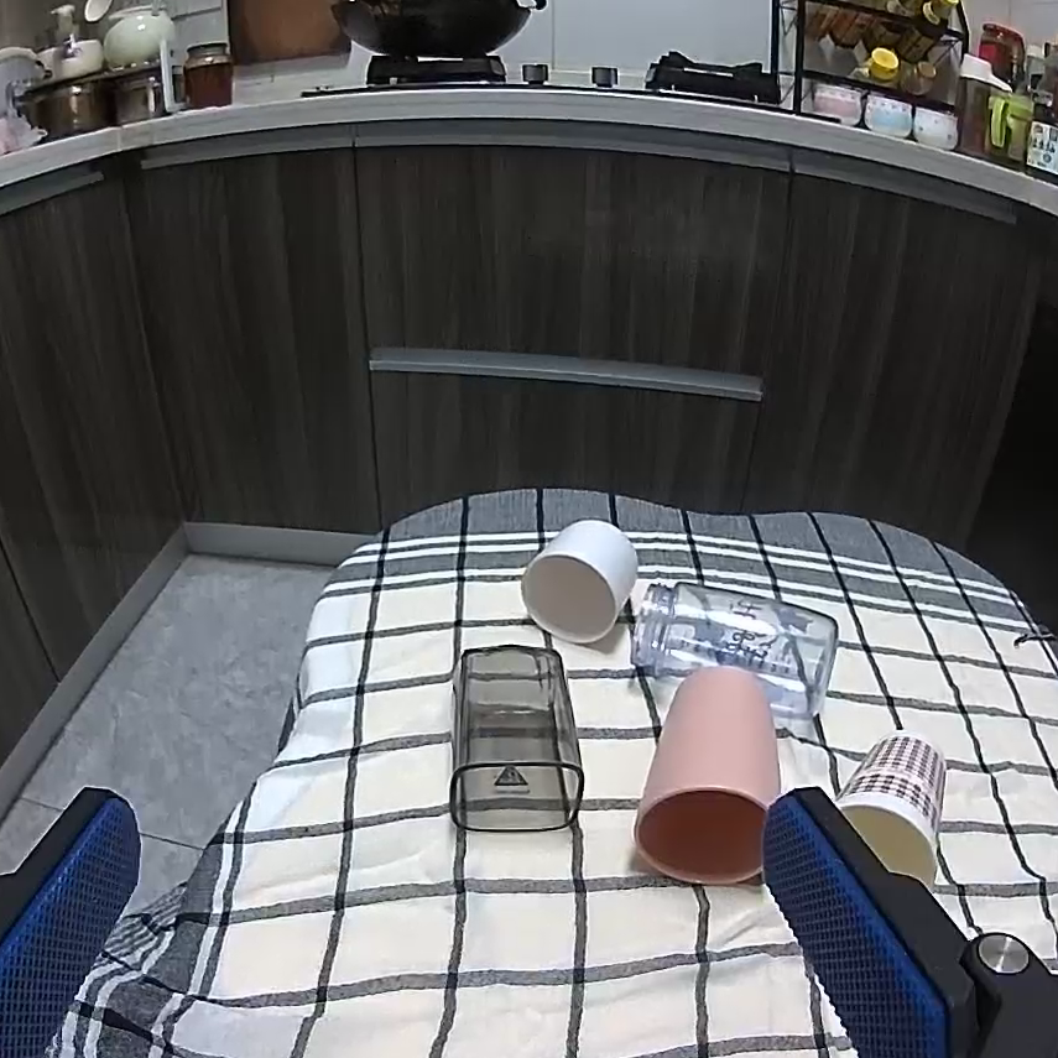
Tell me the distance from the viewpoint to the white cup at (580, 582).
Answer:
49.6 centimetres
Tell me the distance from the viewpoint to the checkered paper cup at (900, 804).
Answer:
31.3 centimetres
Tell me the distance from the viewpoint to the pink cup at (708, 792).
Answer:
33.5 centimetres
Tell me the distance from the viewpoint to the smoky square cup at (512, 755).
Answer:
44.0 centimetres
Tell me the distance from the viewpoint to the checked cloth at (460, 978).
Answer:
32.7 centimetres
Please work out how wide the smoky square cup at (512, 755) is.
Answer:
7.6 centimetres
